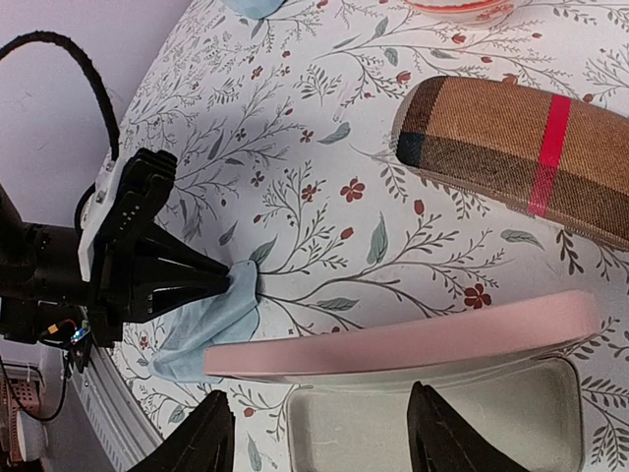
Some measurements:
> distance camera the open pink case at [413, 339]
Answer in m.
Looks like 0.094 m.
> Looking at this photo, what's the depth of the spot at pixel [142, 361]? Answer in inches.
Maybe 12.2 in.
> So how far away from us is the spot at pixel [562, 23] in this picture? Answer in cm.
Maybe 15.6 cm.
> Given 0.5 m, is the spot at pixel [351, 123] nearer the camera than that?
Yep
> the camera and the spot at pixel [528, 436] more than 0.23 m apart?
Nope
